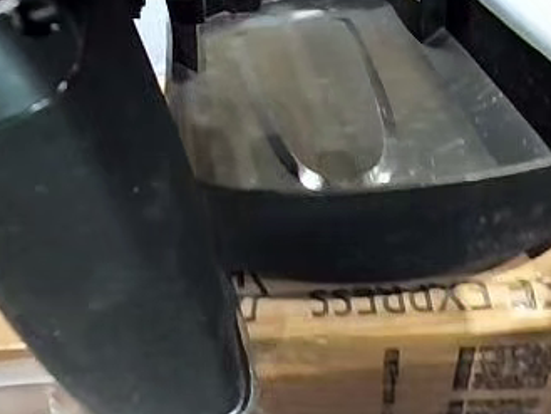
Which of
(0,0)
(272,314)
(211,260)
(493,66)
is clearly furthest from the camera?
(493,66)

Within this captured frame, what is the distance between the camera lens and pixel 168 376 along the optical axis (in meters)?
0.089

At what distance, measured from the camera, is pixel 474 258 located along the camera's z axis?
159 millimetres

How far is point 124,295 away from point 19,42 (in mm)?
40

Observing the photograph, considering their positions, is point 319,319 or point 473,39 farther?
point 473,39

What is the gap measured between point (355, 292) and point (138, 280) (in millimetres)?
97

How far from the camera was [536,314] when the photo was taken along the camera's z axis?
156 millimetres

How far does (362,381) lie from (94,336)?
107mm

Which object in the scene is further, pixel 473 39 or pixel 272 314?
pixel 473 39

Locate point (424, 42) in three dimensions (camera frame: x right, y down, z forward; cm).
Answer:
(7.4, -8.3, 26.0)

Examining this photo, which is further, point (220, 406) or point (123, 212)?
point (220, 406)

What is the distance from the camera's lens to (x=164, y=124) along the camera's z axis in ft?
0.239

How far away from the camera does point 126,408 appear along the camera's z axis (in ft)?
0.299

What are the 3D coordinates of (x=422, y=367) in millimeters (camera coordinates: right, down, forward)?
(41, 45, 162)

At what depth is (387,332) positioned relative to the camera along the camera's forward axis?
0.513ft

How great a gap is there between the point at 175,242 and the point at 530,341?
11.9 cm

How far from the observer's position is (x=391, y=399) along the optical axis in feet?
0.558

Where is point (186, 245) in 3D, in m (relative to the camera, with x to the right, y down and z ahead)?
(-0.014, 0.006, 0.079)

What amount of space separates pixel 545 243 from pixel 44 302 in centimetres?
14.6

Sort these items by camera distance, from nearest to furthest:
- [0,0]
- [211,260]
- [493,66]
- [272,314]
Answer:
1. [0,0]
2. [211,260]
3. [272,314]
4. [493,66]

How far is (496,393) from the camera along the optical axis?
0.551 feet

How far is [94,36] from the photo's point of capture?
5.8cm

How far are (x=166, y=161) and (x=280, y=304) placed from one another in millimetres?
94
